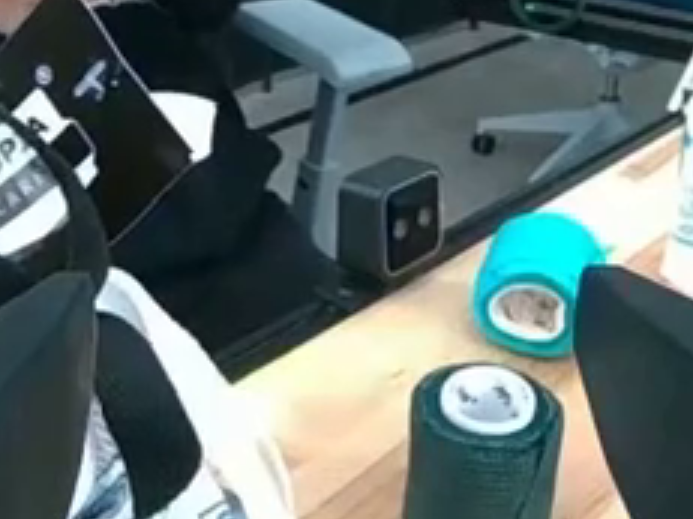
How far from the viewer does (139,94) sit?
17.7cm

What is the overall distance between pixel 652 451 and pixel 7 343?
59 mm

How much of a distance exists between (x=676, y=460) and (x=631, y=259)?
424mm

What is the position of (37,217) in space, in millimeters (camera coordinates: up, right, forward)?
(8, -59, 180)

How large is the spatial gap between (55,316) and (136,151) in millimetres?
93

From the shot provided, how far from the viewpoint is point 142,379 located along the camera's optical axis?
17.0 cm

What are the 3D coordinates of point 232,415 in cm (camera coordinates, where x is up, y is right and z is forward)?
(-3.2, -2.4, 20.5)

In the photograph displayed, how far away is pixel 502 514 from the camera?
300 mm

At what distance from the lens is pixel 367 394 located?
395mm

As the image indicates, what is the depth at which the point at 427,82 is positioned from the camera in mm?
3190

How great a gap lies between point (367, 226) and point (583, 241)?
9.4 centimetres

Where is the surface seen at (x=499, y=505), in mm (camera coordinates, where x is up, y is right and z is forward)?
(-71, 44, 298)

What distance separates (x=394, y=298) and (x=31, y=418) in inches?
14.95

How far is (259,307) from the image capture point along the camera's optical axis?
45.9 centimetres

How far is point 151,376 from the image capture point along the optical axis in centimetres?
17.1

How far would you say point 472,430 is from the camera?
11.52 inches

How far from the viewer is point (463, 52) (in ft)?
11.41
